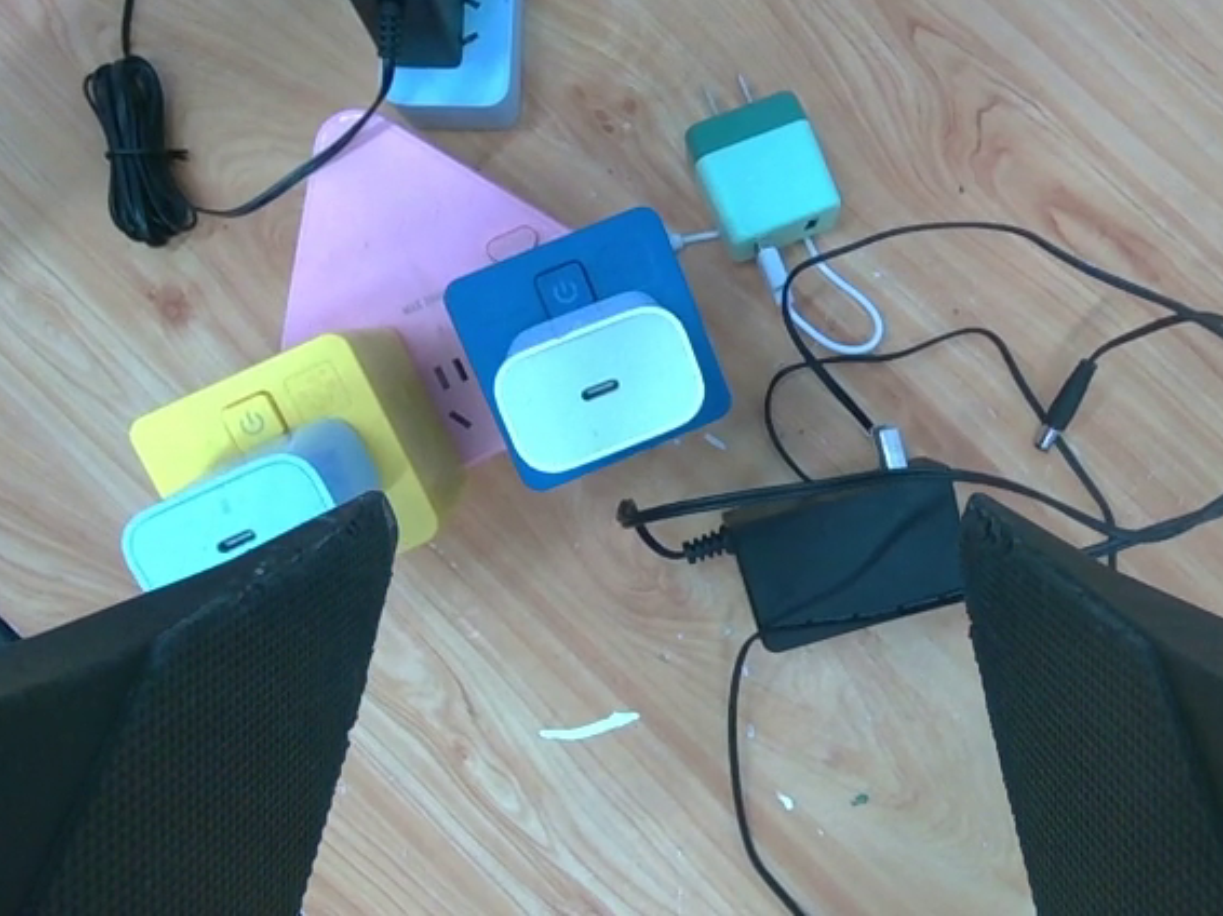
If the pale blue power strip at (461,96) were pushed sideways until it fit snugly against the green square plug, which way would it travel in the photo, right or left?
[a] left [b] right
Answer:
[b] right
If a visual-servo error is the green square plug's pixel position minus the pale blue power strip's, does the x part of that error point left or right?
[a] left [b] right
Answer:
[b] right
